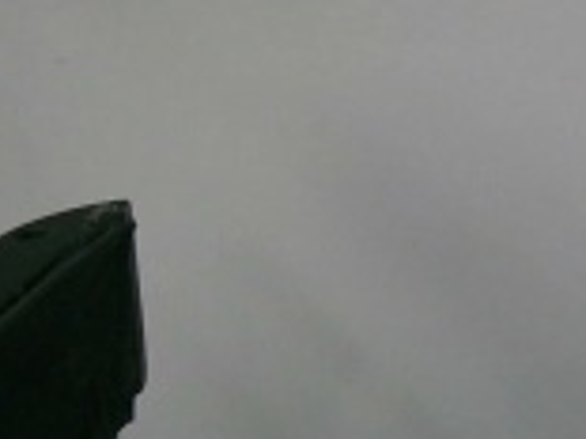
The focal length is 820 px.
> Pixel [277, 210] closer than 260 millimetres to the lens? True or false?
True.
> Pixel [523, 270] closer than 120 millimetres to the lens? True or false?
False.
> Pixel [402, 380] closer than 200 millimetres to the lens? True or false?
True.
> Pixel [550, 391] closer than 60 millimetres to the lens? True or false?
False.
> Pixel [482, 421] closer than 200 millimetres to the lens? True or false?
True.
